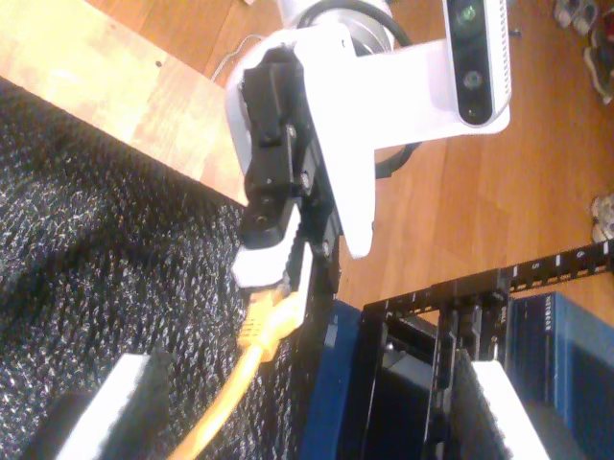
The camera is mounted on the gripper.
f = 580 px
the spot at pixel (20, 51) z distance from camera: 0.61 m
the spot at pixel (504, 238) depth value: 2.49 m
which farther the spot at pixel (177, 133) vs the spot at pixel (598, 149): the spot at pixel (598, 149)
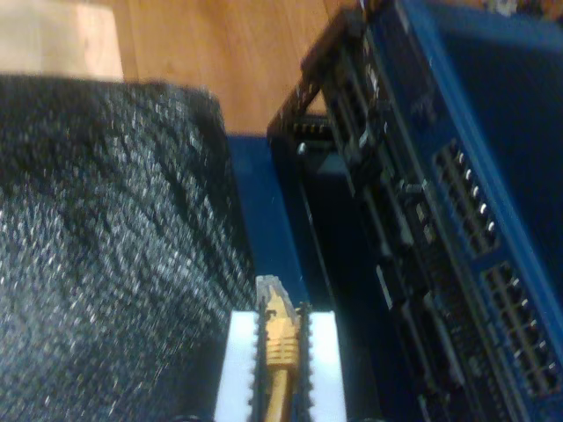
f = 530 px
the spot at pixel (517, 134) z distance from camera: 0.44 m
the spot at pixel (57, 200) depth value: 0.47 m
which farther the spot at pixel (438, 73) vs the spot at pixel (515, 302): the spot at pixel (438, 73)
